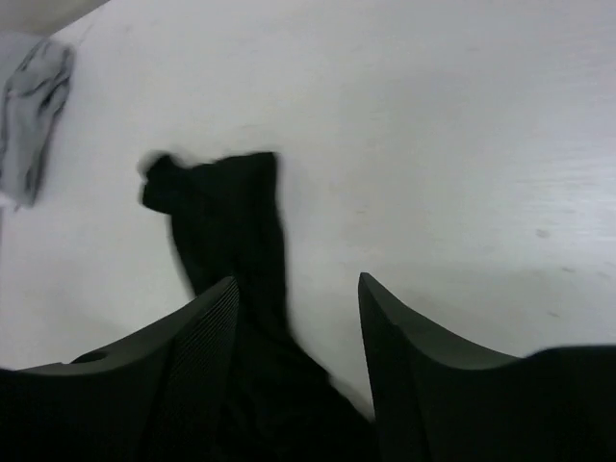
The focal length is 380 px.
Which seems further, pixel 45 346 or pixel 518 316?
pixel 45 346

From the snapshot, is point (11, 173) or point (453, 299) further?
point (11, 173)

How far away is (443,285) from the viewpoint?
214 millimetres

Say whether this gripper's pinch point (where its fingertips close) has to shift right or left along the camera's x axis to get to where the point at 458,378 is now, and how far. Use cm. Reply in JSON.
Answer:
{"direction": "right", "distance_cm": 2.4}

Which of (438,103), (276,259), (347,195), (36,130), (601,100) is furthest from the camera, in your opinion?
(36,130)

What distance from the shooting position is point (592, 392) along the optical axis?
31 mm

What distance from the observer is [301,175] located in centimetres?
27.1

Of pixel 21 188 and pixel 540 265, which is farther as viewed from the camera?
pixel 21 188

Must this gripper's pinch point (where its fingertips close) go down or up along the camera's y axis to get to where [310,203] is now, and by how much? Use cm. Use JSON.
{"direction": "up", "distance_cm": 4.1}

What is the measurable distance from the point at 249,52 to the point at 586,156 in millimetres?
247

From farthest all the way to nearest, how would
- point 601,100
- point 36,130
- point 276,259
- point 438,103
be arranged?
point 36,130 > point 276,259 > point 438,103 > point 601,100

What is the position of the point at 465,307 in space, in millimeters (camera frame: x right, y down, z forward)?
(85, 40, 207)

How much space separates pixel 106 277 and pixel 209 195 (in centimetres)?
19.0

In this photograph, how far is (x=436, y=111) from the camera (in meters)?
0.222

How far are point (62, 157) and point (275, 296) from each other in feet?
1.243

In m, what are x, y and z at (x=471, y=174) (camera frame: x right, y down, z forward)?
(0.090, -0.033, 0.210)

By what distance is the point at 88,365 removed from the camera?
0.218 ft

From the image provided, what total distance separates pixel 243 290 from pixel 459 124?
0.606 feet

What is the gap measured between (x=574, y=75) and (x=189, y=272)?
0.287m

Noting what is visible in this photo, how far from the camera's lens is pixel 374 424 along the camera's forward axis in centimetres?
23.0

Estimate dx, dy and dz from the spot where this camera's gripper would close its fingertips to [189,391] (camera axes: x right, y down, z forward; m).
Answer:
(-0.024, 0.019, -0.058)

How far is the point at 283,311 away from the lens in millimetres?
271

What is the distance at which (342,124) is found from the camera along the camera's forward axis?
0.256 meters

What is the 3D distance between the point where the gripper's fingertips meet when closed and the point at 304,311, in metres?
0.119

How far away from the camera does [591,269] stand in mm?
178

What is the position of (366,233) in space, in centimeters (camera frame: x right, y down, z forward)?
(3.6, -0.1, 24.1)

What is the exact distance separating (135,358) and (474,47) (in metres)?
0.229
